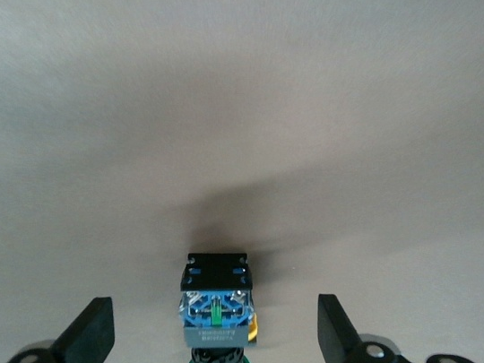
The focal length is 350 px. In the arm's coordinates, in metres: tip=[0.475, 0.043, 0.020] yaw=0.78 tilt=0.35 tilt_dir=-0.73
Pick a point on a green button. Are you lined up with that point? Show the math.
Green button: pixel (216, 312)
Spot straight below the gripper: (217, 296)
Offset right in the picture ≈ -0.001 m
Offset up in the picture ≈ -0.010 m
Picture right, in the arm's axes = (cos(yaw), sin(yaw)) = (cos(0.78), sin(0.78)) = (0.711, 0.703)
Picture up, in the arm's axes = (-sin(yaw), cos(yaw)) = (-0.703, 0.711)
Move = offset right * picture right + offset up * picture up = -0.001 * (0.711, 0.703) + (-0.010) * (-0.703, 0.711) = (0.006, -0.008) m
Goal = tip + move = (0.475, 0.043) + (0.006, -0.008) = (0.481, 0.035) m
Length of the move = sqrt(0.006^2 + (-0.008)^2) = 0.010 m
Lined up (within 0.02 m)? 0.010 < 0.02, so yes
